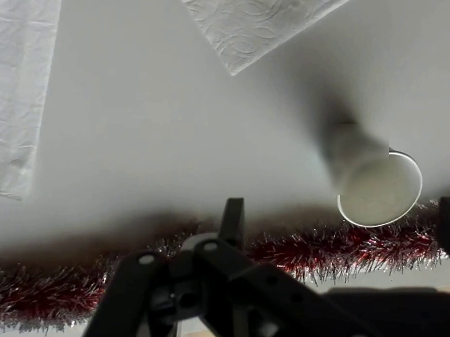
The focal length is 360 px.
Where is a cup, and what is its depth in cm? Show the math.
Pixel: (375, 171)
Endpoints: (343, 217), (385, 146)
Span in pixels = sqrt((385 - 343)^2 + (217 - 146)^2) = 82 px
Actual span ≈ 8.8 cm
Distance from the camera = focal length * actual span / span in pixels = 360 * 8.8 / 82 = 38.6 cm
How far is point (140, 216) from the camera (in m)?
0.455
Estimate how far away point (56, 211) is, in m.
0.433
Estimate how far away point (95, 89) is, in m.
0.377
